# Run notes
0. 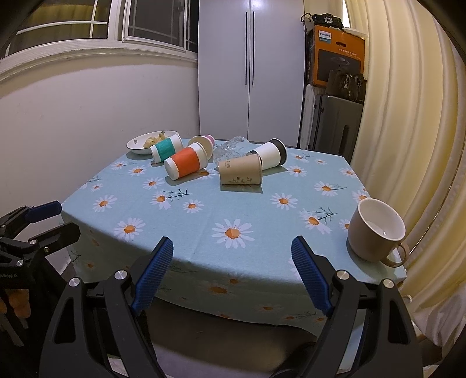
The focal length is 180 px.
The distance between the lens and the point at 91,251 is 34 cm.
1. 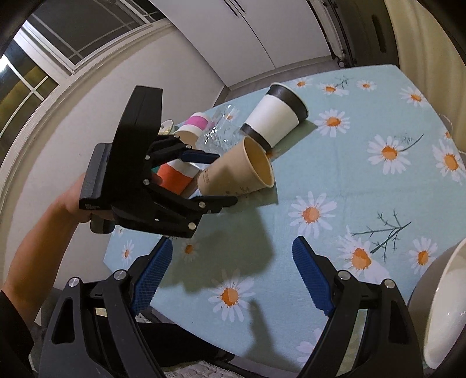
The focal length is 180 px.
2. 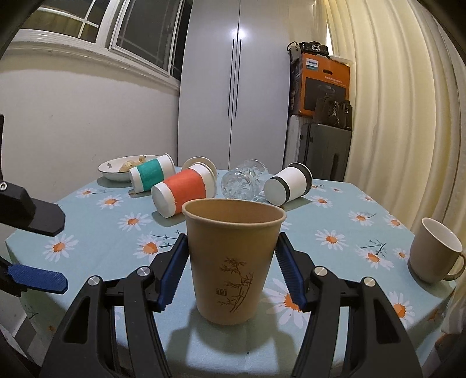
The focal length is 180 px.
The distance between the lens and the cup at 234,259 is 9 cm.
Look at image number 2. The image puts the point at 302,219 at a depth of 29 cm.
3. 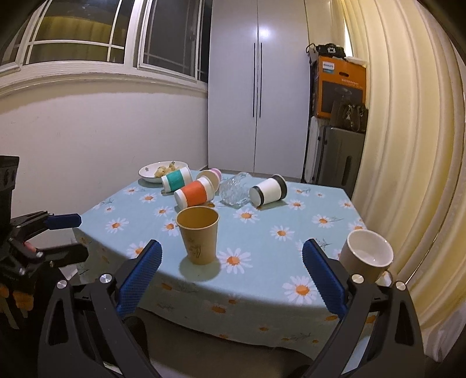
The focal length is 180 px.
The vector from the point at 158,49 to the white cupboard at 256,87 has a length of 96 cm.
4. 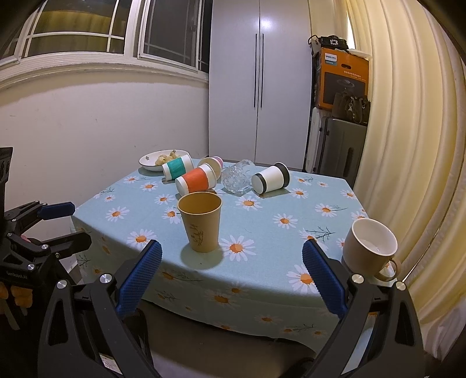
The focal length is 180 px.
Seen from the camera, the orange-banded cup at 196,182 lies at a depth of 44 cm.
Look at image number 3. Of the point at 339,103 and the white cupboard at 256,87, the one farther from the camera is the white cupboard at 256,87.
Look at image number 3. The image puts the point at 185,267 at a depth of 29 cm.
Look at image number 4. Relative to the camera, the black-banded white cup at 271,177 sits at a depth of 46 cm.
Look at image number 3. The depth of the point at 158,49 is 87 cm.
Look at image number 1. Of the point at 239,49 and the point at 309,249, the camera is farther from the point at 239,49.
